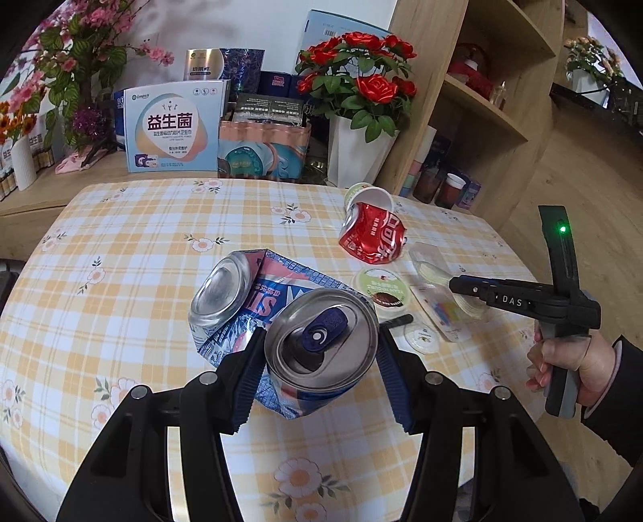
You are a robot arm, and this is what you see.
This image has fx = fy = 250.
deeper of the spot at <449, 109> and the spot at <308, 68>: the spot at <449, 109>
the spot at <491, 127> depth from viewpoint: 0.634 m
the spot at <496, 255> depth estimate: 0.542 m
the spot at <402, 82> camera distance: 0.439 m
the spot at <402, 82> distance from the spot at <308, 68>: 0.247 m
the spot at <464, 98> distance from viewpoint: 0.492 m
